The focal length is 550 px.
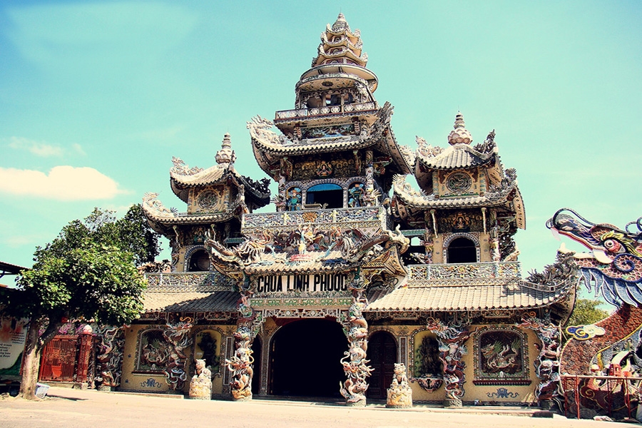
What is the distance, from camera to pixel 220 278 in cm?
2005

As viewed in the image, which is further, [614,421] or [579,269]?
[579,269]

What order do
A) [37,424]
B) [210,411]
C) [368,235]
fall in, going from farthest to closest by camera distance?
[368,235] → [210,411] → [37,424]

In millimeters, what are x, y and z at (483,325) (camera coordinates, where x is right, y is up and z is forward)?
(4828, -3307, 16312)

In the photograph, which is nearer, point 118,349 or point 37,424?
point 37,424

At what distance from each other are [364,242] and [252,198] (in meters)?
9.71

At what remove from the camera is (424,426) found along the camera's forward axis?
392 inches

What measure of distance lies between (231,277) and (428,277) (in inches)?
251

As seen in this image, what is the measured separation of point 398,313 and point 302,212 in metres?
4.83

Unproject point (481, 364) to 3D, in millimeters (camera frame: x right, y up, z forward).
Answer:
(4711, -4439, 16203)

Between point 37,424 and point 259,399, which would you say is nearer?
point 37,424

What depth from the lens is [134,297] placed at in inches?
599

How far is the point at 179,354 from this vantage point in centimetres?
1811

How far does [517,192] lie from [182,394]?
13.0 meters

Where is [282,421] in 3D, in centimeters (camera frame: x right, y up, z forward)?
(-72, -390, 1033)

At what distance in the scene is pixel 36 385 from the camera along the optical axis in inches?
544

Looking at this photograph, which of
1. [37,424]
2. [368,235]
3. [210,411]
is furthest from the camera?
[368,235]

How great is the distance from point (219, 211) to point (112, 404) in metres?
10.6

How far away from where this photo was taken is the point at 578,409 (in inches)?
517

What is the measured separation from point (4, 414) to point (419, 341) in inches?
442

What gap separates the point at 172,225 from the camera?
2281 cm

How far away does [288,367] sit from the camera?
63.4 feet

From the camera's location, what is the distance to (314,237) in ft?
58.9
